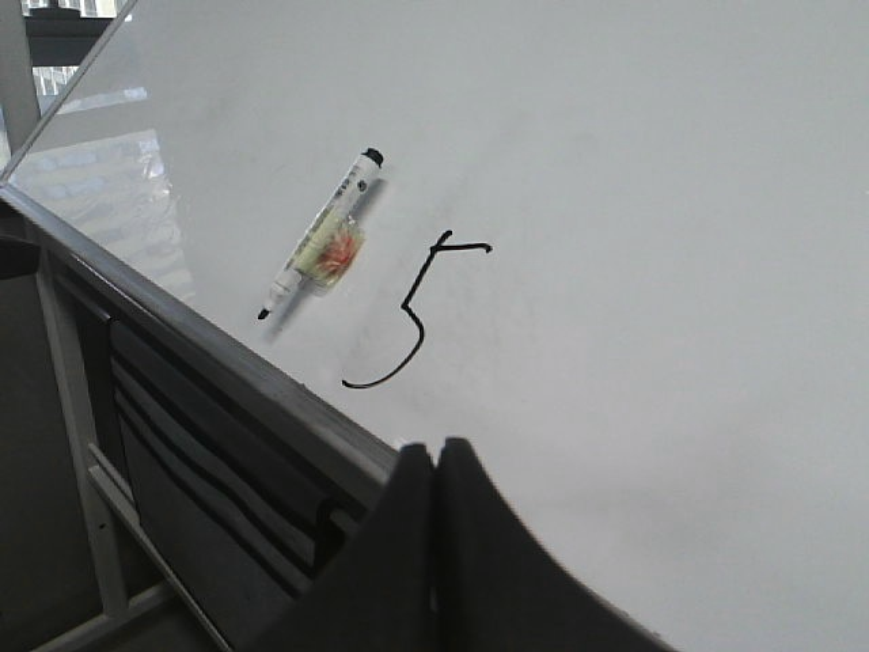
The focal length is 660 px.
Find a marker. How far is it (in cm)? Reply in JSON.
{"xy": [330, 243], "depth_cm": 43.4}
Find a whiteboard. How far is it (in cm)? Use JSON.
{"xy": [646, 363], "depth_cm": 30.7}
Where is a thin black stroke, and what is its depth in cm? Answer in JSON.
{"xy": [439, 247], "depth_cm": 40.4}
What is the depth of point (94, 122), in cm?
74.6
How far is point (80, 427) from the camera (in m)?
0.967
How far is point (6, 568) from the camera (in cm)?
103.4
